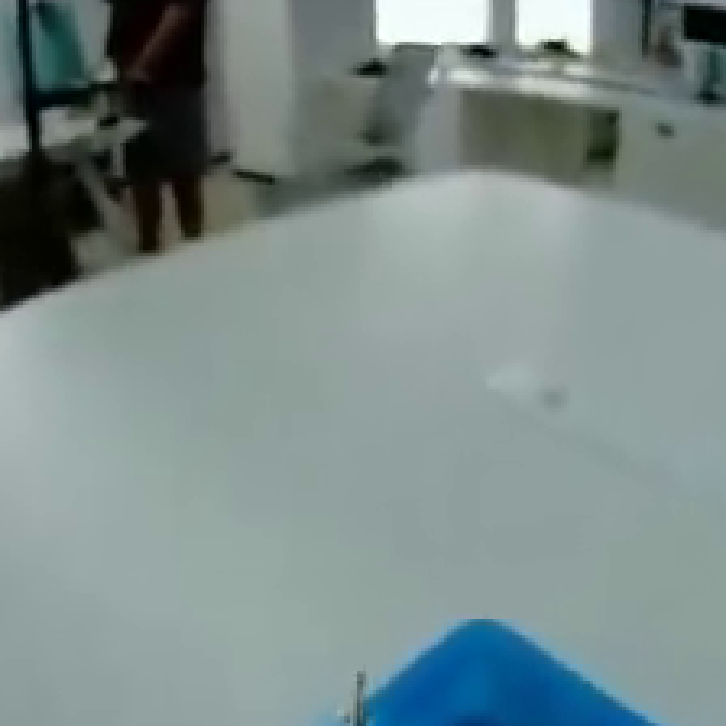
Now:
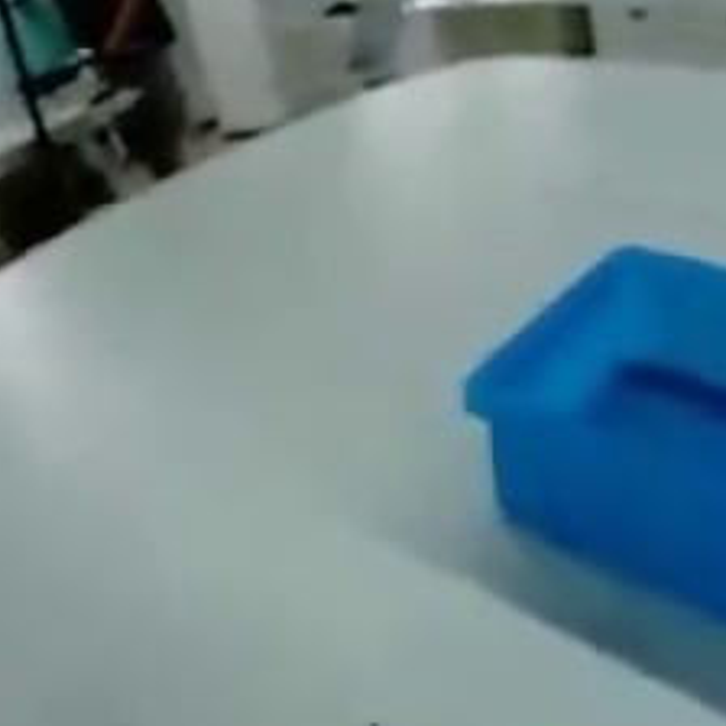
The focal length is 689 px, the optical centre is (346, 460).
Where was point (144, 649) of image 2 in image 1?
out of view
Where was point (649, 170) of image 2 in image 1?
[607, 385]
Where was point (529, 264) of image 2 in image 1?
[418, 523]
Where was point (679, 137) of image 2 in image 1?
[656, 336]
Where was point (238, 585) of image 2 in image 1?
out of view
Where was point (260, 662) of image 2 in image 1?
out of view
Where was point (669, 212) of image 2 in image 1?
[607, 462]
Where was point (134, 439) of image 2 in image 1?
out of view
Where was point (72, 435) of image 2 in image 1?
out of view
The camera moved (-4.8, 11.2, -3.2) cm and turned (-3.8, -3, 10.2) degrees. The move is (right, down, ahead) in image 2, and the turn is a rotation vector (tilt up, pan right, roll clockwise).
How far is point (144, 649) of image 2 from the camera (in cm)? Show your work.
Same point in image 1: out of view, so can't triangulate
Depth by eye ≈ 21.8 cm
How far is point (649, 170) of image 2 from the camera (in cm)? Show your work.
Same point in image 1: (607, 385)
Lens distortion: too large to triangulate
Depth by eye ≈ 46.3 cm
